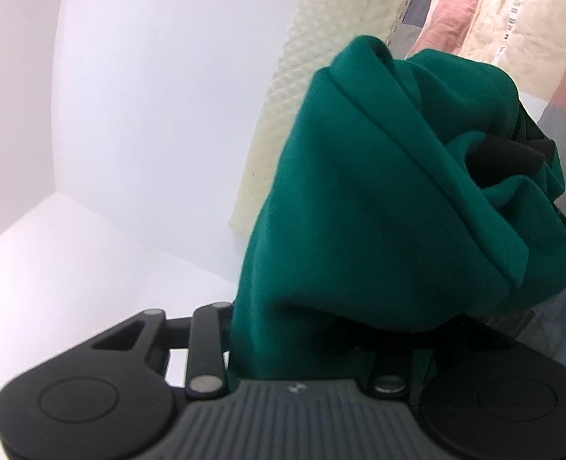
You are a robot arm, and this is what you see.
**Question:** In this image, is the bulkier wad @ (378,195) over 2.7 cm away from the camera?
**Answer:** Yes.

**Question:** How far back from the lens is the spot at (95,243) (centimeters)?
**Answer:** 168.0 cm.

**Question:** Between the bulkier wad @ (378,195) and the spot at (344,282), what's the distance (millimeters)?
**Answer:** 19 mm.

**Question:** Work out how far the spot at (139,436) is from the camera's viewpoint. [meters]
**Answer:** 0.041 m.

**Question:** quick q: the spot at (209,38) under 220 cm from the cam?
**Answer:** Yes.

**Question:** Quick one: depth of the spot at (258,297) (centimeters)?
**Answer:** 7.0 cm.

